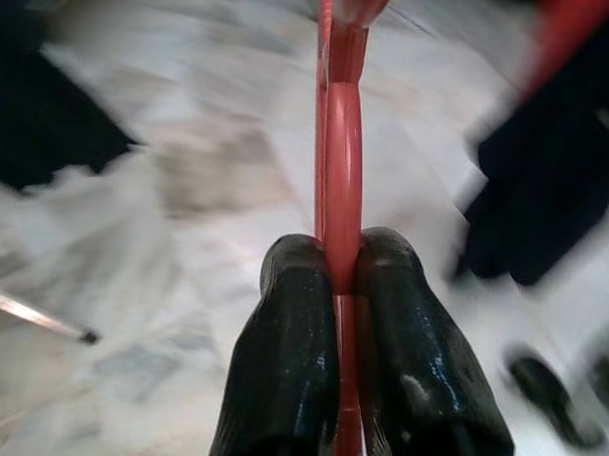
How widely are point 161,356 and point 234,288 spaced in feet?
0.682

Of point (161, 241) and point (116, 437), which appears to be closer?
point (116, 437)

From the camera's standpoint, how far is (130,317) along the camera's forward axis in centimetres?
89.7

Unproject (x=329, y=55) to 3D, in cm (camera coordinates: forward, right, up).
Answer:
(9.5, 0.6, 4.1)

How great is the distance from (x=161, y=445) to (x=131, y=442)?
0.065 meters

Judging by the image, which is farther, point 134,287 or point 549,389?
point 134,287

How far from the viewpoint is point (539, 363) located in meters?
0.736

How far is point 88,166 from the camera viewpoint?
835 millimetres

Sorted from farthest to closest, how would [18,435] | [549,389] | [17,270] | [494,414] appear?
[17,270] > [18,435] > [549,389] > [494,414]

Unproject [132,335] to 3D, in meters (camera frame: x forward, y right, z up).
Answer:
(0.880, -0.378, -0.237)

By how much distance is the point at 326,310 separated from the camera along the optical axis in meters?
0.065

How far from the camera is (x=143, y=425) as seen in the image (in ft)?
2.652

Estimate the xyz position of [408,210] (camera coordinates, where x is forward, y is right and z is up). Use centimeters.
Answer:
(90.8, 23.7, 4.0)

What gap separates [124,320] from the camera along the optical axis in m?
0.896

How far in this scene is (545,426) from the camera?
2.380 feet

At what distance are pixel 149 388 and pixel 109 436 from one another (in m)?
0.115

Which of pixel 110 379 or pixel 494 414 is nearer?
pixel 494 414

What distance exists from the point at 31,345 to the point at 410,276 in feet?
3.543

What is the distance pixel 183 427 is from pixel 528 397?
0.666 metres

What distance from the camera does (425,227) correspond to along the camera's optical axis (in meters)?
0.886

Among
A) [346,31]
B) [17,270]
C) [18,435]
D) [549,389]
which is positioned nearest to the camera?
[346,31]

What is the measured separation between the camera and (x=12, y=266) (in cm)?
100.0

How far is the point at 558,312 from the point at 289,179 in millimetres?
655
